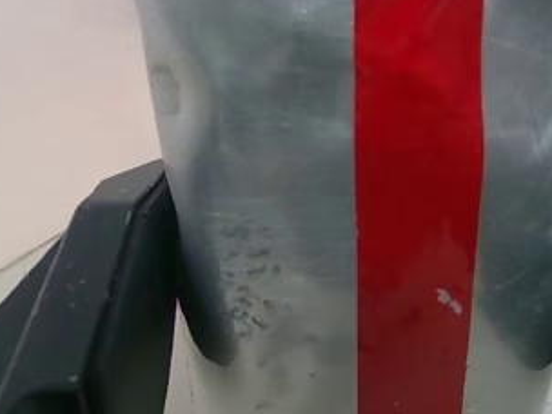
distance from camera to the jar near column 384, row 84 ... 60 mm.
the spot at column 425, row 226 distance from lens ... 67 mm.
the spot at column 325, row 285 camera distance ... 72 mm.
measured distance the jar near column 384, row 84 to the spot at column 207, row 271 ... 30 mm.
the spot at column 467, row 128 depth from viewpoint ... 62 mm.
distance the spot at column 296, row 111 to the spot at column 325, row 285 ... 19 mm.
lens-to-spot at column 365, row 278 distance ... 71 mm.
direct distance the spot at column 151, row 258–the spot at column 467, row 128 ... 37 mm.
